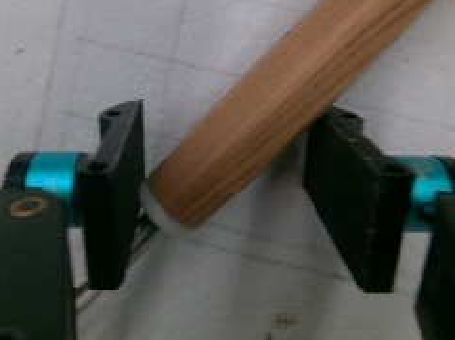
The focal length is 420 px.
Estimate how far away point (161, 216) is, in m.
0.084
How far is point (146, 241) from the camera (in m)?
0.104
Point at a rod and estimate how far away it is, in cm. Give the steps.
Pixel: (318, 60)
Edges: (309, 9), (366, 66)
Size in the image = √((366 - 309)² + (66 - 9)²) = 81 px
True size ≈ 1.7 cm
Distance = focal length · true size / size in the image = 420 · 1.7 / 81 = 8.8 cm
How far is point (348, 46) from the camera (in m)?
0.085
